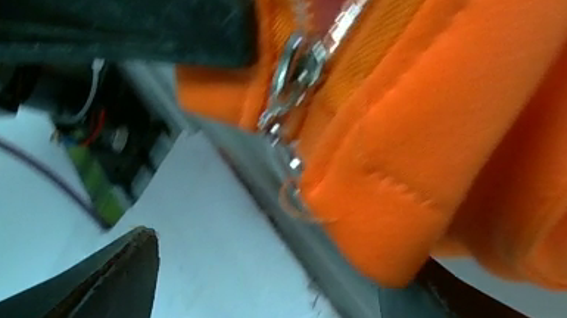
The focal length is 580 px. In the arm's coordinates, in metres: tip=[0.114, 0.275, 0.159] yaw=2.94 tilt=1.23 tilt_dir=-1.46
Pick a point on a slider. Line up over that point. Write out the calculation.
Slider: at (293, 68)
Going straight down, the gripper lands at: (485, 274)
Gap right in the image ≈ 0.042 m, ignoring height (the point only appears left of the landing spot because of the viewpoint)
Gap up in the image ≈ 0.023 m
Image right, in the arm's axes = (cos(yaw), sin(yaw)) = (cos(2.94), sin(2.94)) = (-0.980, 0.200)
Image up, in the arm's axes = (-sin(yaw), cos(yaw)) = (-0.200, -0.980)
Move = gap right × image right + gap up × image up = 0.042 × (-0.980, 0.200) + 0.023 × (-0.200, -0.980) = (-0.046, -0.014) m
Target = tip + move = (0.114, 0.275) + (-0.046, -0.014) = (0.068, 0.261) m
Distance to move = √((-0.046)² + (-0.014)²) = 0.048 m
Already lined up (within 0.02 m)? 0.048 ≥ 0.02, so no
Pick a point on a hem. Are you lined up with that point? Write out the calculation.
Hem: at (438, 171)
Going straight down, the gripper lands at: (485, 274)
Gap right in the image ≈ 0.062 m, ignoring height (the point only appears left of the landing spot because of the viewpoint)
Gap up in the image ≈ 0.005 m
Image right, in the arm's axes = (cos(yaw), sin(yaw)) = (cos(2.94), sin(2.94)) = (-0.980, 0.200)
Image up, in the arm's axes = (-sin(yaw), cos(yaw)) = (-0.200, -0.980)
Move = gap right × image right + gap up × image up = 0.062 × (-0.980, 0.200) + 0.005 × (-0.200, -0.980) = (-0.062, 0.008) m
Target = tip + move = (0.114, 0.275) + (-0.062, 0.008) = (0.052, 0.283) m
Distance to move = √((-0.062)² + 0.008²) = 0.063 m
Lined up (within 0.02 m)? 0.063 ≥ 0.02, so no
